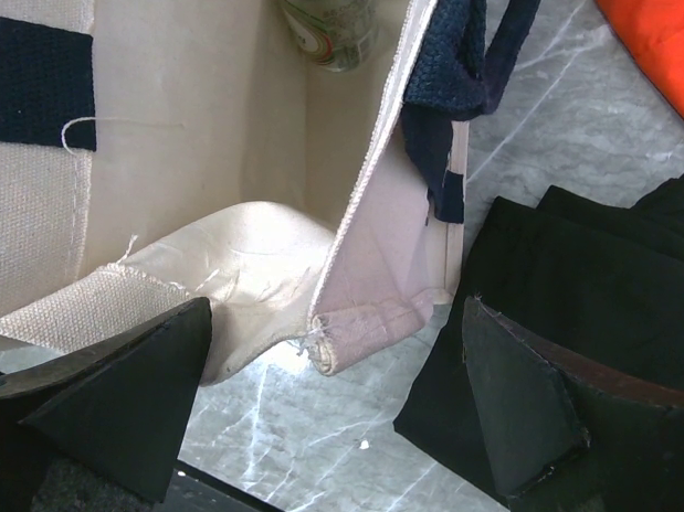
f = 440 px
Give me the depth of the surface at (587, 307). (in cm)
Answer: 28.8 cm
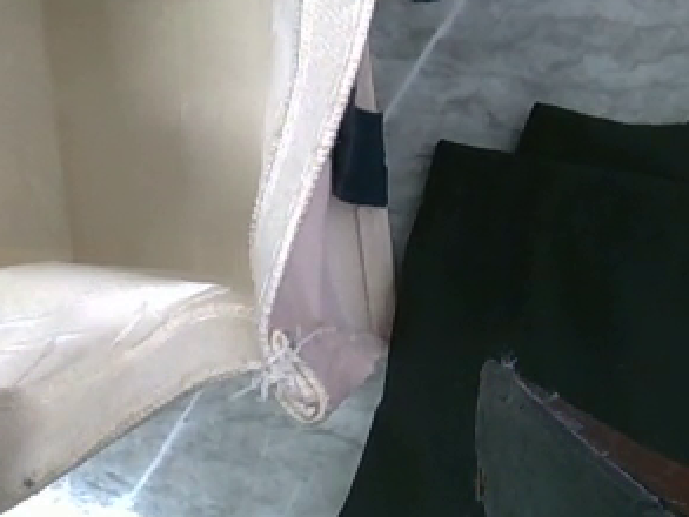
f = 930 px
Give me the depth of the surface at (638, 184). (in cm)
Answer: 33.5 cm
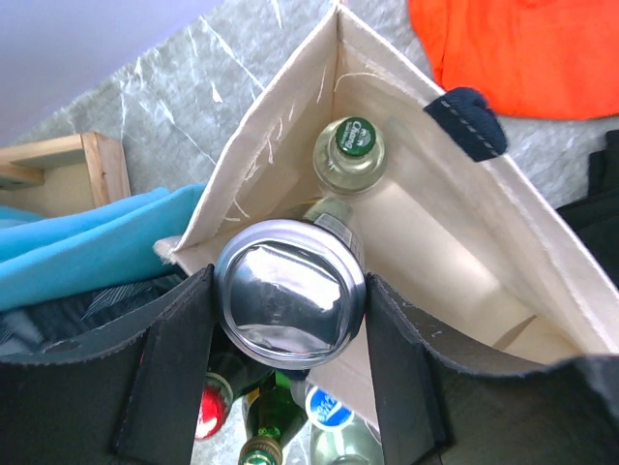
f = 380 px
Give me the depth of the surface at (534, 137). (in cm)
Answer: 41.5 cm
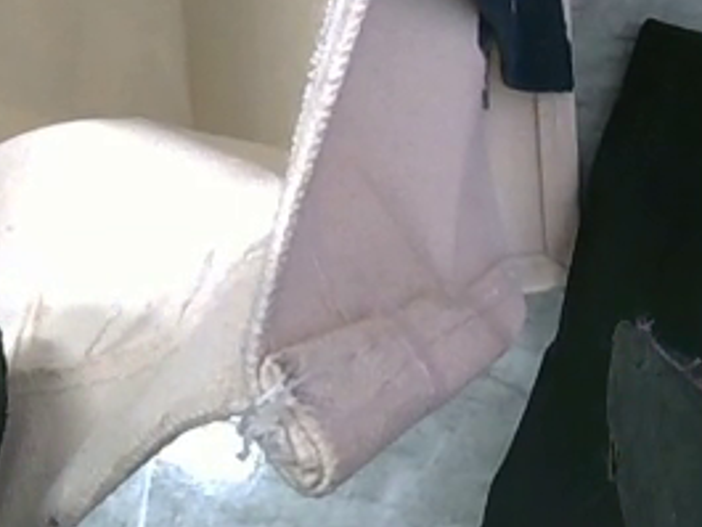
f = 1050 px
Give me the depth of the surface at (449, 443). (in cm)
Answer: 33.9 cm
